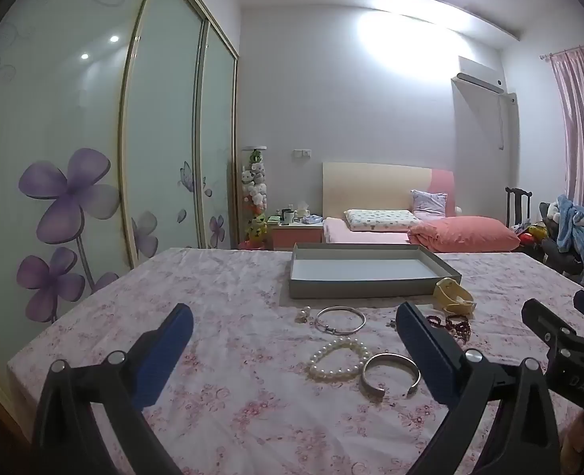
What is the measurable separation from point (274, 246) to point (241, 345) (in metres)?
1.95

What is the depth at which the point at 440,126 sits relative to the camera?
213.5cm

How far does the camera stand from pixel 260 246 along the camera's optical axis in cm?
223.0

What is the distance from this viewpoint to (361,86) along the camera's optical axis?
2.12m

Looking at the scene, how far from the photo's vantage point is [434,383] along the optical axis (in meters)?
0.07

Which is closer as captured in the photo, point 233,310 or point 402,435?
point 402,435

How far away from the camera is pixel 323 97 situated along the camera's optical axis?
2.18m

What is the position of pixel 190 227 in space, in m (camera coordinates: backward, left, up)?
(-1.545, 0.684, 0.068)

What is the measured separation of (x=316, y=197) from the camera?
2.44 meters

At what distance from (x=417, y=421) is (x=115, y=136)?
1143mm

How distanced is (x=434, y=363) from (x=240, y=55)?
9.656 feet

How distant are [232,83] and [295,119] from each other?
2.570ft

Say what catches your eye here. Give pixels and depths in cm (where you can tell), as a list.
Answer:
- silver cuff (391, 372): 22.6 cm
- empty grey tray (371, 292): 39.1 cm
- thin silver bangle (340, 319)
- pearl bracelet (339, 358)

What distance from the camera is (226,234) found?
2.21 m

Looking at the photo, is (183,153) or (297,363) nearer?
(297,363)

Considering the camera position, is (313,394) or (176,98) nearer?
(313,394)

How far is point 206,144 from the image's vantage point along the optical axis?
168.6 cm

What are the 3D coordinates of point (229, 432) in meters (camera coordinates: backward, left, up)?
(-0.158, 0.056, -0.170)
